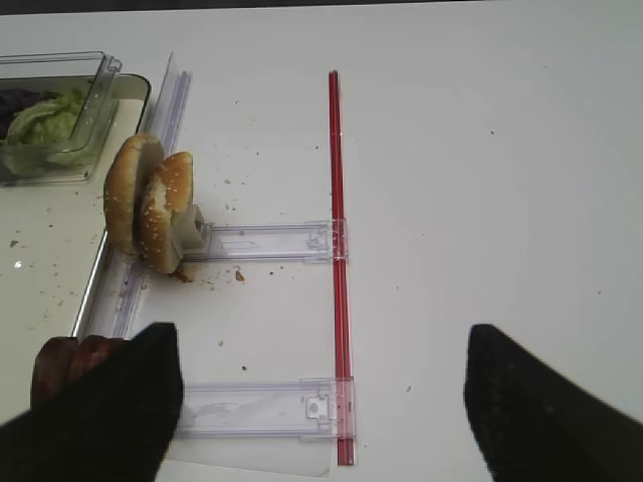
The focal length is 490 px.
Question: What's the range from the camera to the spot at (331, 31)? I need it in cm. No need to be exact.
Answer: Looks like 59 cm.

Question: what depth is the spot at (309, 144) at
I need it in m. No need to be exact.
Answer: The spot at (309, 144) sits about 0.48 m away.

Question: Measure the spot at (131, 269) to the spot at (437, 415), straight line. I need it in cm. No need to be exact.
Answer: About 26 cm, straight-line.

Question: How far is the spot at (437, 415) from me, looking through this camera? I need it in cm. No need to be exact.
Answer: Close to 32 cm.

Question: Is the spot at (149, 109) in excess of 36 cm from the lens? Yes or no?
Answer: Yes.

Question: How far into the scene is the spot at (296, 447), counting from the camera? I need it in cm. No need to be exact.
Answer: Around 31 cm.

